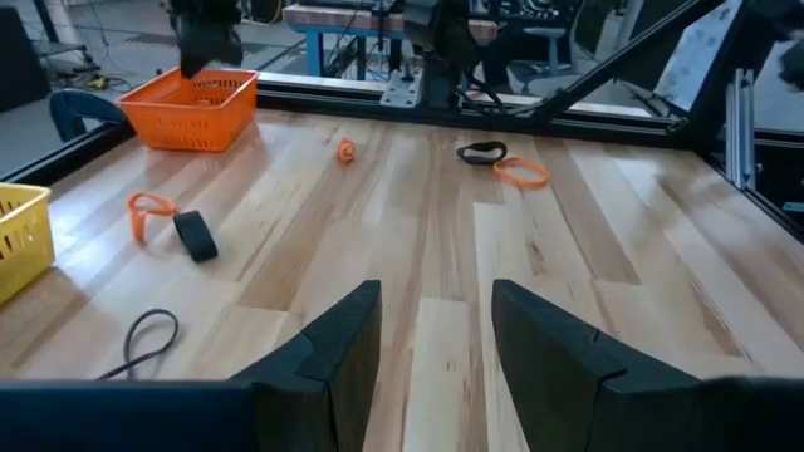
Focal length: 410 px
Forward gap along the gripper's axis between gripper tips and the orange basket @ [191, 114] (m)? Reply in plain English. Measured along the approach axis, the fingertips are short of the orange basket @ [191, 114] by 0.347 metres.
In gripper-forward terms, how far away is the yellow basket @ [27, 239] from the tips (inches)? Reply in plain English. Measured along the approach axis, the fingertips are short of the yellow basket @ [27, 239] by 6.0 inches.
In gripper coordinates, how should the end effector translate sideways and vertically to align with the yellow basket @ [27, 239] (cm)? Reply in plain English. To line the gripper up with the yellow basket @ [27, 239] in its own frame, it should move 26.2 centimetres left and 4.2 centimetres down.
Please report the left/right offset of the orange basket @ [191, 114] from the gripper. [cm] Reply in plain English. The lateral shift required before the jaws line up with the orange basket @ [191, 114] is 23.7 centimetres left.
